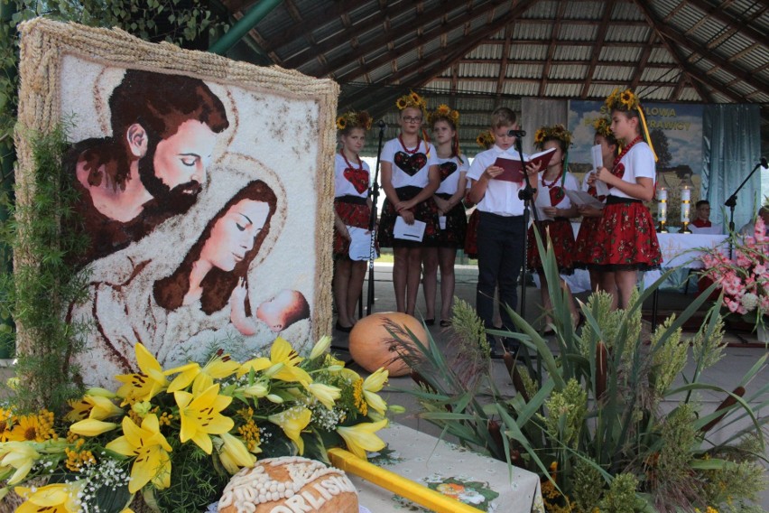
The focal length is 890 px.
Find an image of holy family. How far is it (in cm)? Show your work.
Position in the image: (175, 232)
Edge pixels: (153, 72), (189, 359)
Size in the image = √((189 − 153)² + (359 − 72)²) = 289 px
Actual size ≈ 104.1 cm
Distance = focal length × actual size / size in the image = 890 × 104.1 / 289 = 320.6 cm
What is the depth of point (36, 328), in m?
2.963
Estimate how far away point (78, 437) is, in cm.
293.8
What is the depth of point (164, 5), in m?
4.233
